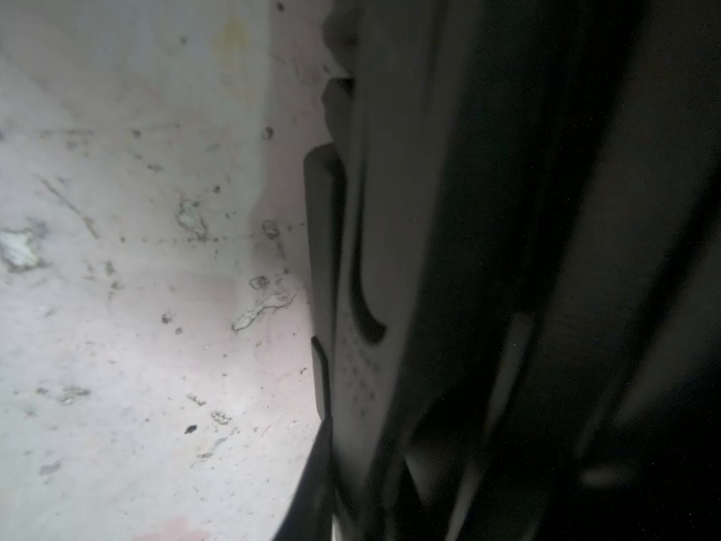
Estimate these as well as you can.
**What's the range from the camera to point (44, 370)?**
8.2 cm.

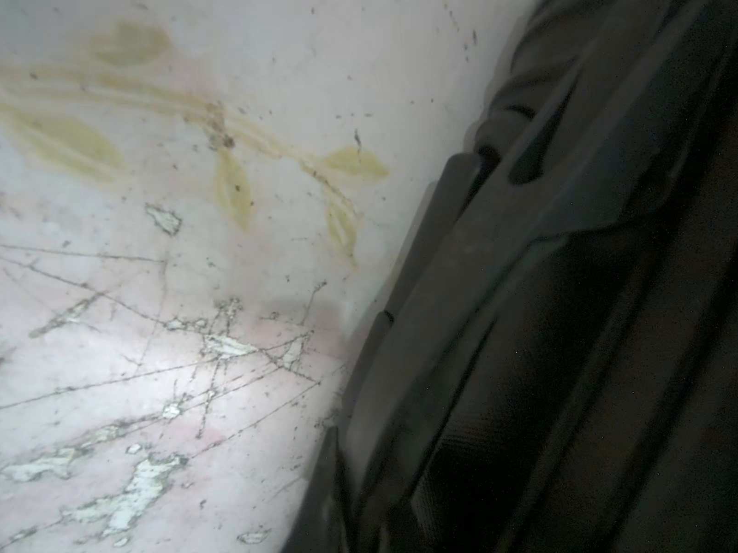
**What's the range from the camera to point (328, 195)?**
11.4 cm.

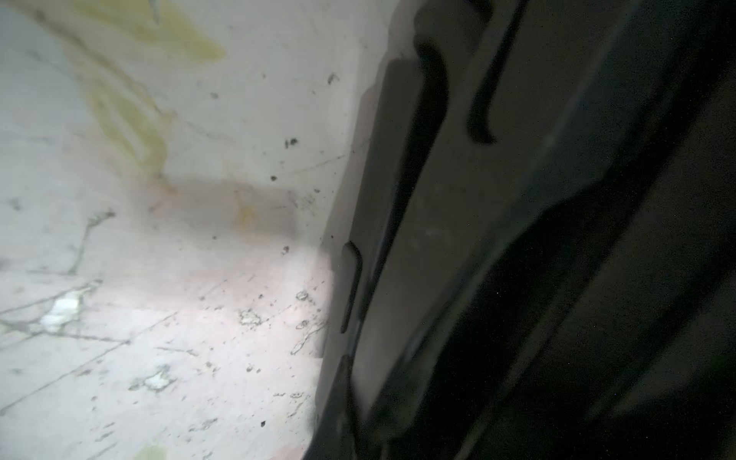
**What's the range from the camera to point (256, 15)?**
6.8 cm.

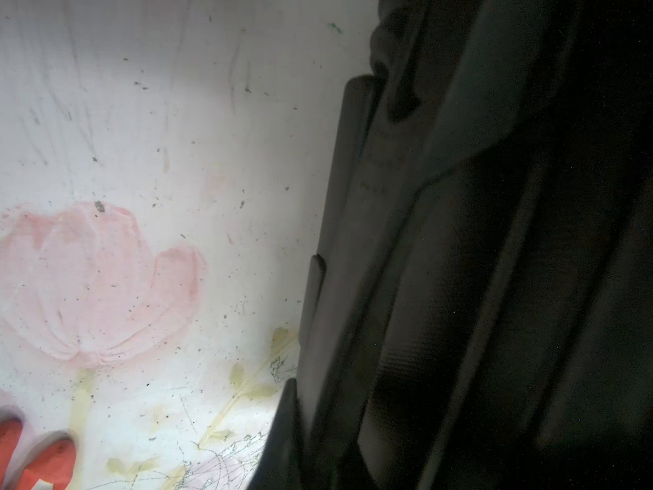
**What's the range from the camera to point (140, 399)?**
19.8 cm.

